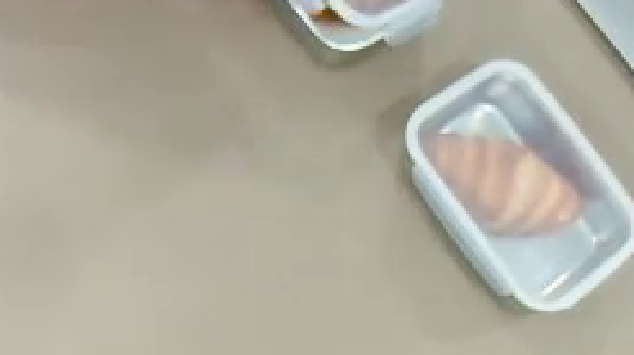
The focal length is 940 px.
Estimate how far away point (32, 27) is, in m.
0.754
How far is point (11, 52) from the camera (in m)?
0.747
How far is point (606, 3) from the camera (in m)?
0.825
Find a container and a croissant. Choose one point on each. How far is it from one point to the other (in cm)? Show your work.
Container: pixel (550, 268), depth ≈ 73.7 cm
Croissant: pixel (503, 183), depth ≈ 71.5 cm
Offset across the image ≈ 8.2 cm
Depth offset = 73.7 - 71.5 = 2.2 cm
Straight-line distance = sqrt(offset across the image^2 + depth offset^2) = sqrt(8.2^2 + 2.2^2) = 8.5 cm
